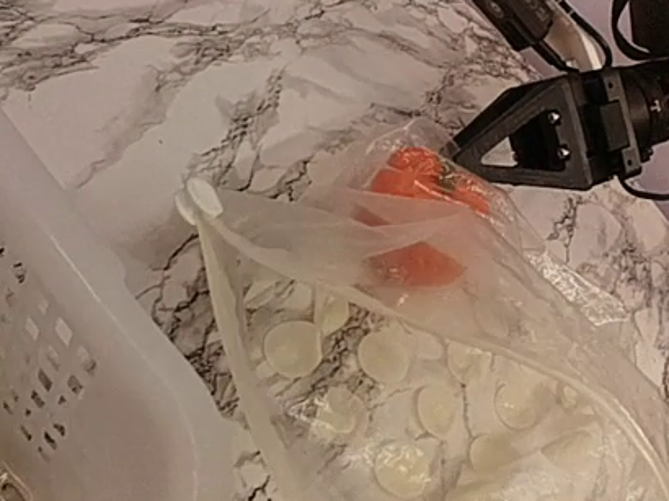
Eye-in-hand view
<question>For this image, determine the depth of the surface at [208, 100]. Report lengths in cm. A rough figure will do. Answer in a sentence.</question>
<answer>Judging by eye, the surface at [208, 100] is 32 centimetres from the camera.</answer>
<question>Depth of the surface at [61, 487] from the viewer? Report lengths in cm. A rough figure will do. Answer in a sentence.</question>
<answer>Measured from the camera, the surface at [61, 487] is 17 centimetres away.</answer>
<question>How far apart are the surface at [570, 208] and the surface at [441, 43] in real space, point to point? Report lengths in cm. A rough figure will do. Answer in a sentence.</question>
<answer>The surface at [441, 43] lies at a distance from the surface at [570, 208] of about 20 centimetres.</answer>
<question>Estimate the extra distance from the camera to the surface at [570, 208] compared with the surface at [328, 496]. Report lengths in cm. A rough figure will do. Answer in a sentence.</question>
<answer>From the viewpoint, the surface at [570, 208] is farther than the surface at [328, 496] by approximately 23 centimetres.</answer>
